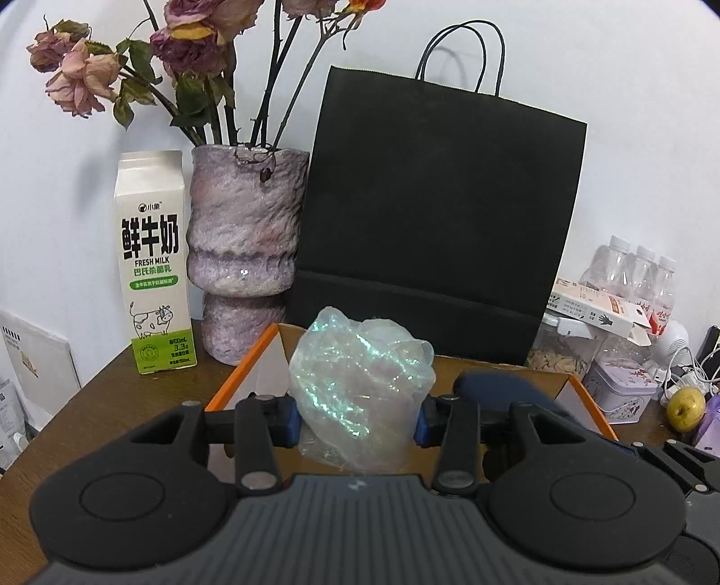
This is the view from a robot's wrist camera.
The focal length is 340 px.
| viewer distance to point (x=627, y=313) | 28.5 centimetres |
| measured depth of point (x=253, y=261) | 30.8 centimetres |
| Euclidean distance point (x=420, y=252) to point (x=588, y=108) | 32.9 centimetres |
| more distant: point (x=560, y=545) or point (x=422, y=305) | Point (x=422, y=305) |
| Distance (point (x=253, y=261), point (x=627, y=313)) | 40.4 centimetres |
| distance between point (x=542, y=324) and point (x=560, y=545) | 32.6 centimetres |
